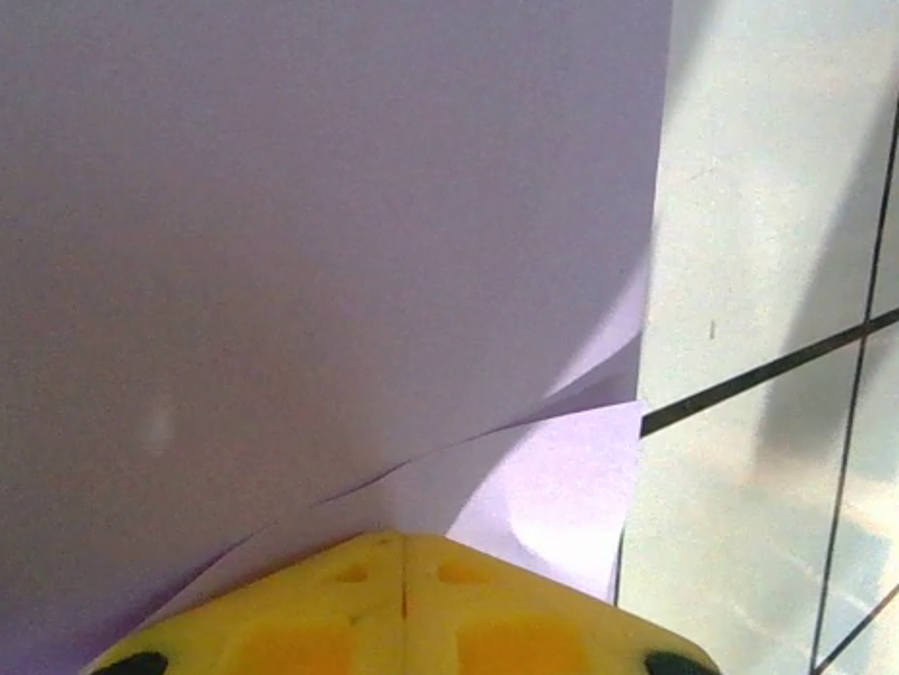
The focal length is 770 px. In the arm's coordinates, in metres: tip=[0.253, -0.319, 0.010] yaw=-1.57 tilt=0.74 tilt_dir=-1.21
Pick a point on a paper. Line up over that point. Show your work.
Paper: at (215, 159)
Spot straight below the gripper: (387, 566)
Offset right in the image ≈ -0.021 m
Offset up in the image ≈ 0.051 m
Image right, in the arm's axes = (cos(yaw), sin(yaw)) = (cos(-1.57), sin(-1.57)) = (0.001, -1.000)
Image up, in the arm's axes = (-sin(yaw), cos(yaw)) = (1.000, 0.001)
Move = offset right × image right + offset up × image up = -0.021 × (0.001, -1.000) + 0.051 × (1.000, 0.001) = (0.051, 0.021) m
Target = tip + move = (0.253, -0.319) + (0.051, 0.021) = (0.304, -0.298) m
Length of the move = √(0.051² + 0.021²) = 0.055 m
Already lined up (within 0.02 m)? 0.055 ≥ 0.02, so no
